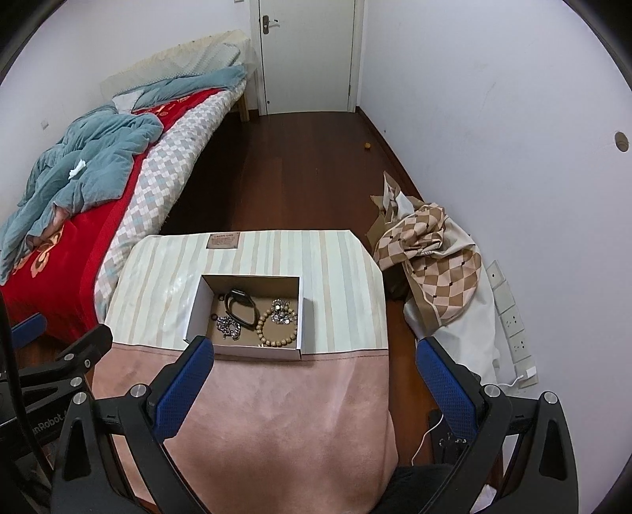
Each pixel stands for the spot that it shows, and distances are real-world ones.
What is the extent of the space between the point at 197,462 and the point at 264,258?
1.369 feet

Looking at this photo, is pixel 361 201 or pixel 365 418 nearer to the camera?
pixel 365 418

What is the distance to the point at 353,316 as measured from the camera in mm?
429

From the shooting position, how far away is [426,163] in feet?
3.55

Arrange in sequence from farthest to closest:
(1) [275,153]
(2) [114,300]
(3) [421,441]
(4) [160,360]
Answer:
(1) [275,153] > (3) [421,441] > (2) [114,300] > (4) [160,360]

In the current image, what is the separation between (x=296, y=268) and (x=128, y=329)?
0.39 meters

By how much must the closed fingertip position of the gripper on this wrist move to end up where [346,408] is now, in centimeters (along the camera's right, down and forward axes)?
(5.0, 18.6, 21.0)

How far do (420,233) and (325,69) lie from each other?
6.320ft

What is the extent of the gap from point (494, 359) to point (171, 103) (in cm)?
219.7

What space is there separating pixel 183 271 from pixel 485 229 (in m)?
0.95

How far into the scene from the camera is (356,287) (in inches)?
18.06

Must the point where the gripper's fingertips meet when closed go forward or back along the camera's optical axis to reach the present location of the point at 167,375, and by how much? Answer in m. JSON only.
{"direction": "back", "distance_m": 0.054}

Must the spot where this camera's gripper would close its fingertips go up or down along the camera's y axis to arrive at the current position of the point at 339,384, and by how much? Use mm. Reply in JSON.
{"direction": "down", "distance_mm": 150}

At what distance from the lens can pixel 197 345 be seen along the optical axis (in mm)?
97

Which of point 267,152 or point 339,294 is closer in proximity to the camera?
point 339,294

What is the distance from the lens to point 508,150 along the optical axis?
52.4 centimetres

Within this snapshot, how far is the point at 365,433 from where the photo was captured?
1.032ft

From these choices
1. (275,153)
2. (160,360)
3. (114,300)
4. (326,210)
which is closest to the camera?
(160,360)

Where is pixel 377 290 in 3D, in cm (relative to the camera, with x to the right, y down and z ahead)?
(12.1, 4.2, 46.1)

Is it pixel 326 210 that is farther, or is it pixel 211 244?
pixel 326 210

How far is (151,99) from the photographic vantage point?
1.25 metres

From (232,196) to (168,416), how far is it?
1.38 meters

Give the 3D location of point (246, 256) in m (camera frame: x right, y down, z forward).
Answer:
(-0.143, -0.026, 0.499)

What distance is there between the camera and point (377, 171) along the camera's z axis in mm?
1455

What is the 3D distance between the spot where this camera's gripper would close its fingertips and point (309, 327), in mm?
297

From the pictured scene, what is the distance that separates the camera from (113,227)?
1.634 feet

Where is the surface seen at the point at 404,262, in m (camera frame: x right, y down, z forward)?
(0.282, -0.019, 0.729)
